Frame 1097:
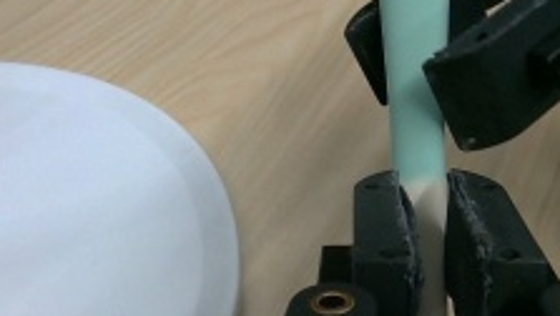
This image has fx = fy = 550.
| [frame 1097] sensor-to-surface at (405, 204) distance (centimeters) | 9.2 |
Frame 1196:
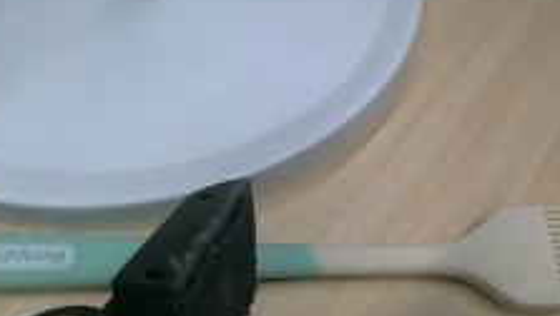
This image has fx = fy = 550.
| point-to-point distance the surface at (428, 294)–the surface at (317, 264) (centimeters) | 3.2 |
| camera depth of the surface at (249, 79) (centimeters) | 18.4 |
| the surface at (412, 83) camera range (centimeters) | 19.3 |
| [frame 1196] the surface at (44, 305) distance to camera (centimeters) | 15.3 |
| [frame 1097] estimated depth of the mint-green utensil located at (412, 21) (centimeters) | 10.2 |
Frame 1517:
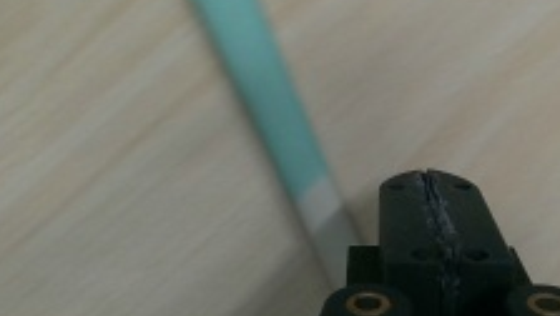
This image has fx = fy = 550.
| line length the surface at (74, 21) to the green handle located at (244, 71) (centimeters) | 4.4 |
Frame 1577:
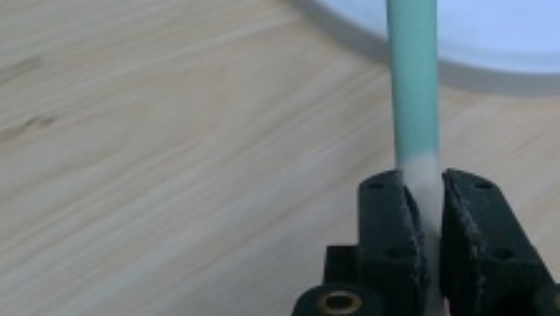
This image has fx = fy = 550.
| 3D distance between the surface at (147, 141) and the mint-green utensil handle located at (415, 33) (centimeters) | 11.4 |
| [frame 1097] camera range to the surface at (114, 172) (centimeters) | 22.2 |
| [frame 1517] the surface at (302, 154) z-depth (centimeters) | 12.1 |
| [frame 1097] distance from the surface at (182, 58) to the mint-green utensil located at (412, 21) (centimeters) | 19.9 |
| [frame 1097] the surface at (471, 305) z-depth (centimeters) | 7.7 |
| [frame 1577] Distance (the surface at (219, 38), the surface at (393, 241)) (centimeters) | 15.0 |
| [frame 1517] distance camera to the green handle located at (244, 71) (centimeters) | 13.0 |
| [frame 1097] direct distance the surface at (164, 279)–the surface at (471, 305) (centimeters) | 13.3 |
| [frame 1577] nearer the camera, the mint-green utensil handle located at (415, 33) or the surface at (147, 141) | mint-green utensil handle located at (415, 33) |
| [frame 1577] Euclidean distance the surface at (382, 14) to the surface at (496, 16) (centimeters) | 4.7 |
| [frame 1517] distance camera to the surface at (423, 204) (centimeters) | 8.6 |
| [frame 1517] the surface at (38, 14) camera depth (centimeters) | 14.3 |
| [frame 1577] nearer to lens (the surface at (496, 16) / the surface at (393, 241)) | surface at (393, 241) |
